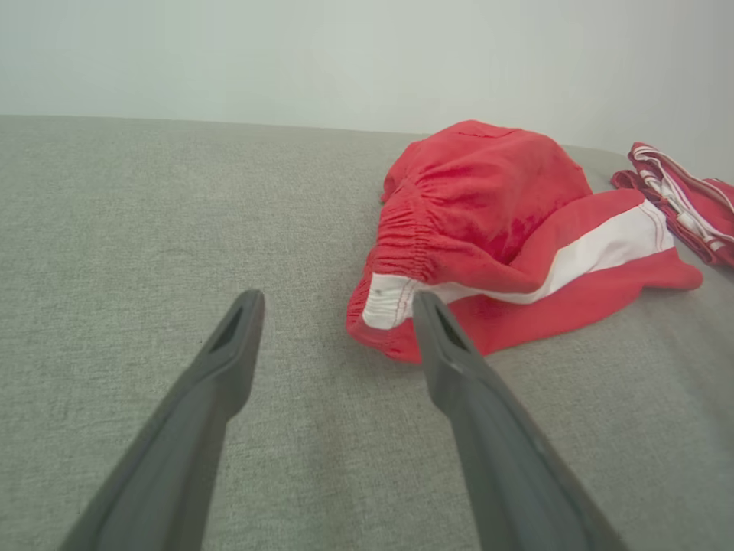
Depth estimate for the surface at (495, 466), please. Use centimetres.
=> approximately 6.5 centimetres
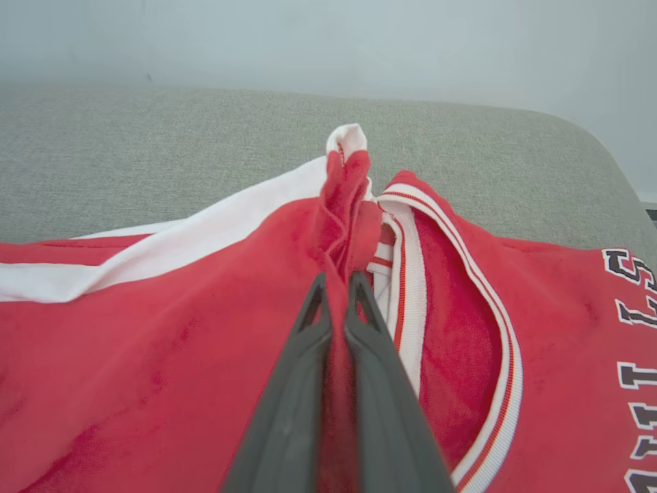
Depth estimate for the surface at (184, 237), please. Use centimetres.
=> approximately 17.5 centimetres
